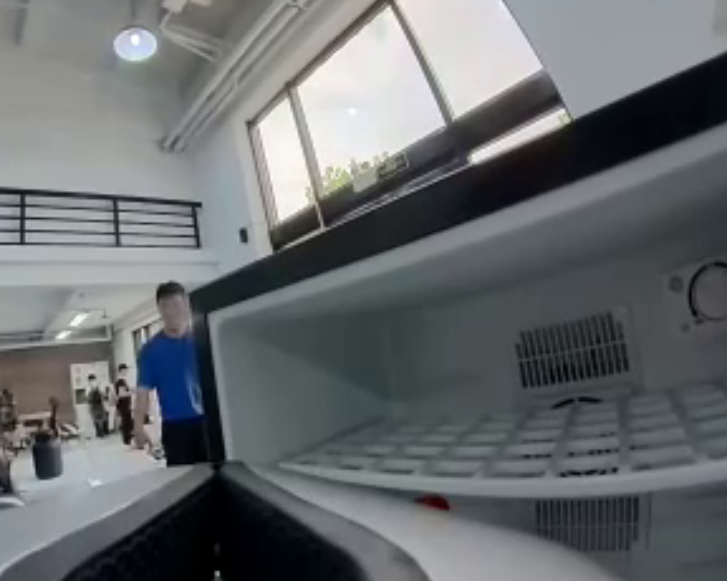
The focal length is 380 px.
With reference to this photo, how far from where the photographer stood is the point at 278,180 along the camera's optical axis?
15.490ft

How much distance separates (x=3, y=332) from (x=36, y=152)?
278.9 cm

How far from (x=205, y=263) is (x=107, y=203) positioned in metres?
1.609

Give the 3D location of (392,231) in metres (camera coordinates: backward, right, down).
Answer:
(-0.176, 0.013, -0.026)

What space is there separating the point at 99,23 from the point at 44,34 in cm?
75.4

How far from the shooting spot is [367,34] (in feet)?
12.325

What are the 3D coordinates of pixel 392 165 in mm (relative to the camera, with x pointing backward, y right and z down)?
(-3730, 314, -1192)

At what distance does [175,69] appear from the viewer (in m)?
4.481

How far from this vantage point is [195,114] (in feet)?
14.819

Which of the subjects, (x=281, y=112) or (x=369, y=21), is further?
(x=281, y=112)

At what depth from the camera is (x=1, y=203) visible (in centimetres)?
298.4

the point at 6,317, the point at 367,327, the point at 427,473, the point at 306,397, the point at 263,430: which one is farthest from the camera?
the point at 6,317

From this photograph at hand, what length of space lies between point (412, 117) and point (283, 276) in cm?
376.3

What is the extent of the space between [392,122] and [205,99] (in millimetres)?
2500

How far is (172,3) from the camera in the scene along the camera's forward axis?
121.77 inches

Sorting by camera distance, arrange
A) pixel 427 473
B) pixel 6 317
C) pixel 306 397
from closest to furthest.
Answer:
pixel 427 473 < pixel 306 397 < pixel 6 317

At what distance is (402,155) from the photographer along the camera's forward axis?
3.657 meters

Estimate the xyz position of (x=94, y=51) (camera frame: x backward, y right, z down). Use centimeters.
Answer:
(-368.8, -331.3, -330.7)

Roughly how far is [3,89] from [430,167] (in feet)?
16.817

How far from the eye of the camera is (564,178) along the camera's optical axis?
0.456 feet

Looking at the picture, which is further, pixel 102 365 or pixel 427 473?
pixel 102 365

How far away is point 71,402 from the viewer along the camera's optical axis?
177.52 inches
